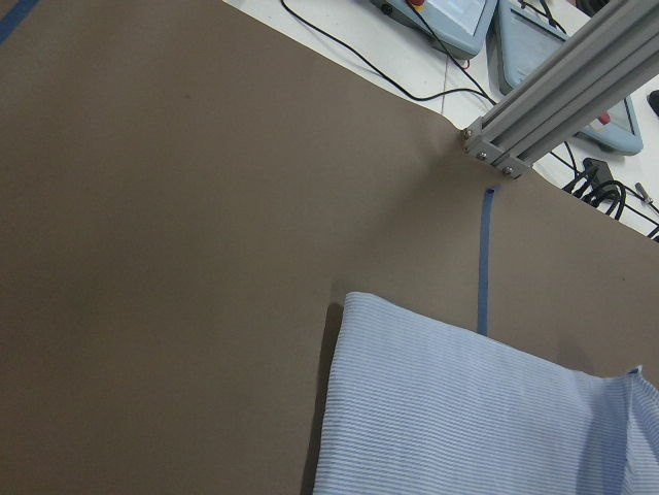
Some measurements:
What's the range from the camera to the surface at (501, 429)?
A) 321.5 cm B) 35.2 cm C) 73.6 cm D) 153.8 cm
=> B) 35.2 cm
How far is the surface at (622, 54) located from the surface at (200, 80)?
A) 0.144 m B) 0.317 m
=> B) 0.317 m
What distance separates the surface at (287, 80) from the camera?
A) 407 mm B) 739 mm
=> A) 407 mm
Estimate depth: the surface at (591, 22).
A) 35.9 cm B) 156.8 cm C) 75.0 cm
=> A) 35.9 cm
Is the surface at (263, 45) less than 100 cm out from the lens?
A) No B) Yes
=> B) Yes
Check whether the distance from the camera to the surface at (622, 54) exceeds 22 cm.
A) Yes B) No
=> A) Yes
